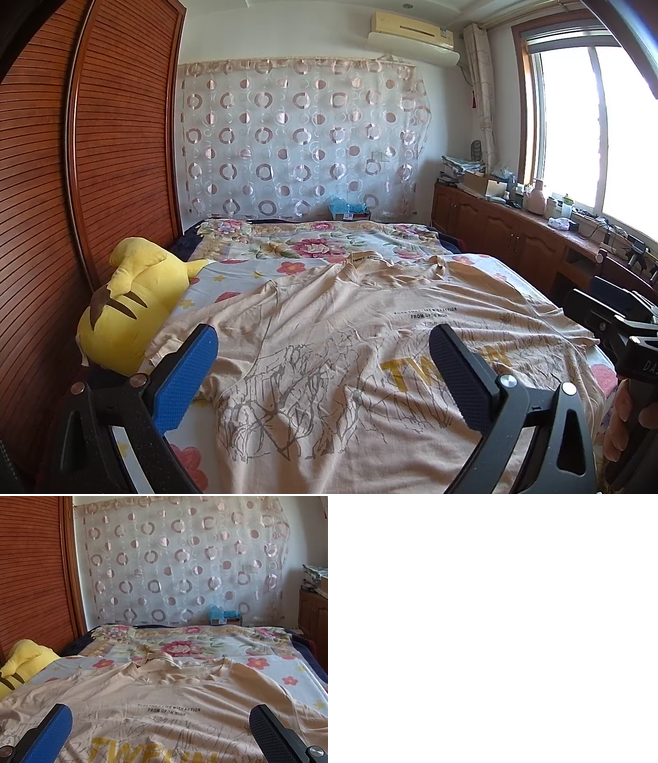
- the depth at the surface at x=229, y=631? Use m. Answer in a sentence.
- Relative to the camera, the surface at x=229, y=631 sits at a depth of 1.40 m.
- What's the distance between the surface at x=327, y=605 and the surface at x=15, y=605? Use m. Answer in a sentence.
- Measured point to point, the surface at x=327, y=605 and the surface at x=15, y=605 are 2.14 m apart.
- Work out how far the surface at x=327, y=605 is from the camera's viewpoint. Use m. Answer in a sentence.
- The surface at x=327, y=605 lies at roughly 1.34 m from the camera.
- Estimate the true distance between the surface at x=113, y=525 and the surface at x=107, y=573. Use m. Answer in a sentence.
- As the crow flies, the surface at x=113, y=525 to the surface at x=107, y=573 is 0.53 m.
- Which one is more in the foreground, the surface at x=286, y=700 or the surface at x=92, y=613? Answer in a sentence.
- From the camera's viewpoint, the closer of the surface at x=286, y=700 and the surface at x=92, y=613 is the surface at x=286, y=700.
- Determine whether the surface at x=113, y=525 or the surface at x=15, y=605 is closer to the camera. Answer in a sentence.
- The surface at x=113, y=525 and the surface at x=15, y=605 differ in depth, and the closer of them is the surface at x=15, y=605.
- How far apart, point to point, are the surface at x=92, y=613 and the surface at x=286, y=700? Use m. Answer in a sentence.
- In the real scene, the surface at x=92, y=613 and the surface at x=286, y=700 are separated by 2.32 m, point to point.
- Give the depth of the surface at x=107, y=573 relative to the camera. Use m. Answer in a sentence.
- From where the picture was taken, the surface at x=107, y=573 is about 2.18 m away.
